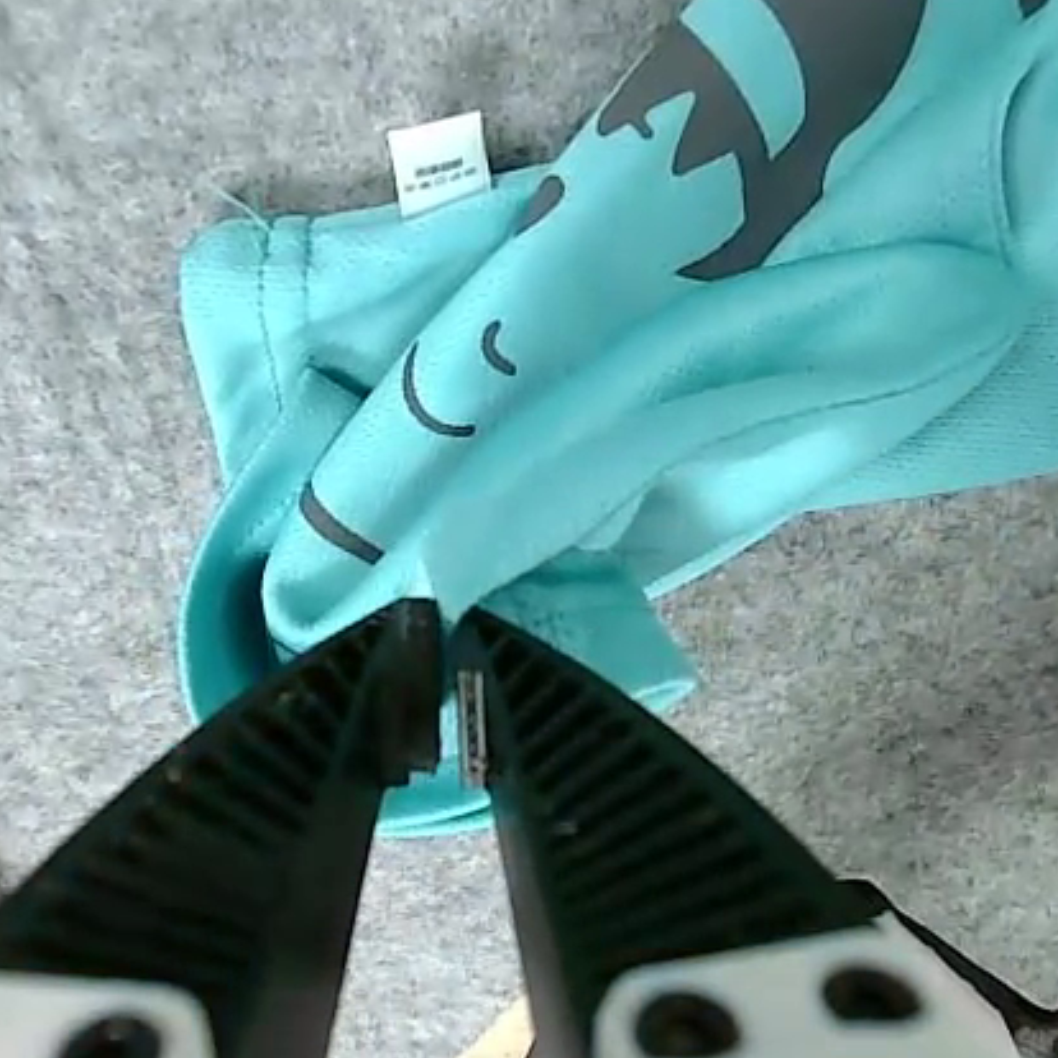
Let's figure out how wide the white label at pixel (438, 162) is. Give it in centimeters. 1.5 cm
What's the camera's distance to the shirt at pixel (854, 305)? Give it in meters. 0.168 m
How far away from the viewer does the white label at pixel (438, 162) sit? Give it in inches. 7.1 in
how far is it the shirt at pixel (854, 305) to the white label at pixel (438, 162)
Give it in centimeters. 6.6 cm
